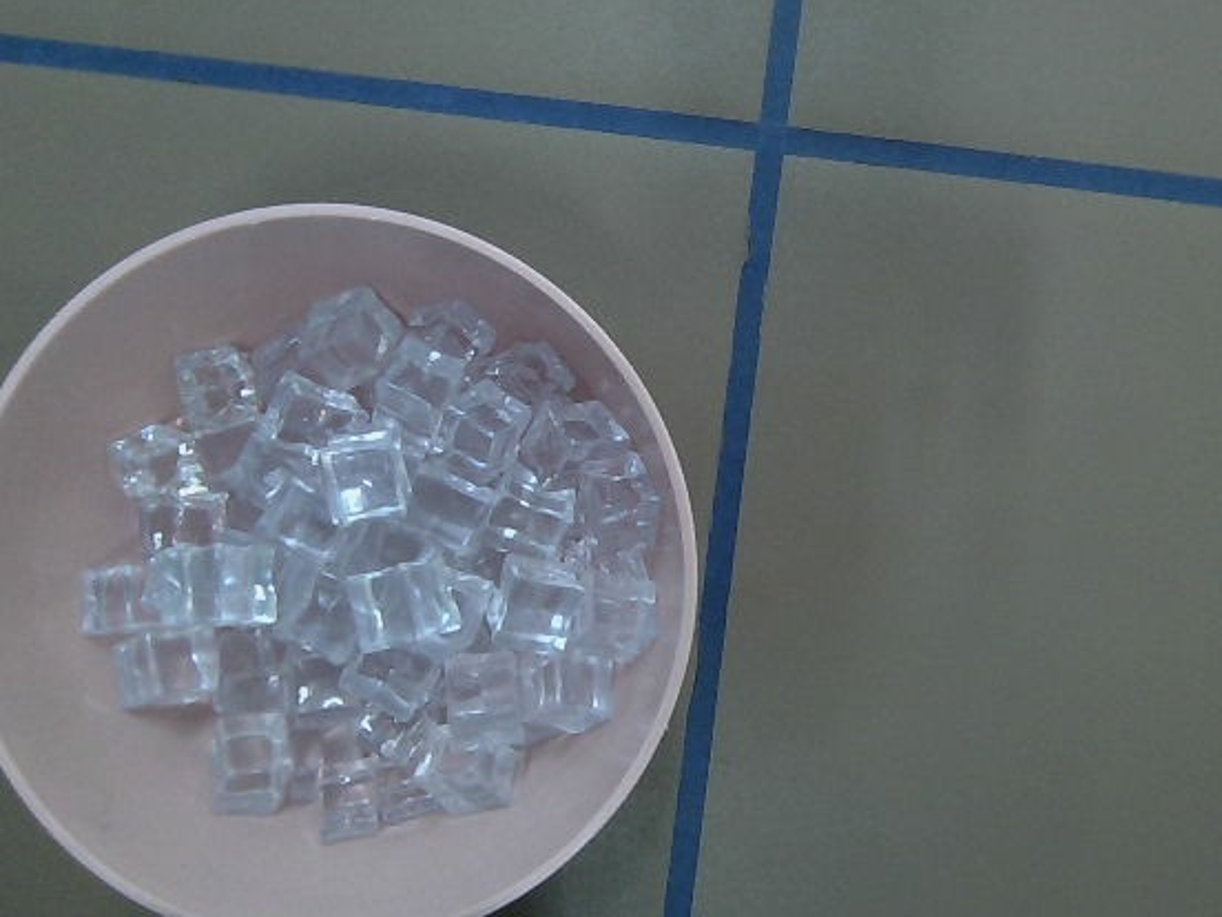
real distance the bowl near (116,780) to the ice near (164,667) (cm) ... 4
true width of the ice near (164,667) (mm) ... 30
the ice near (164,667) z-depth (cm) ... 32
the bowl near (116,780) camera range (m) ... 0.30
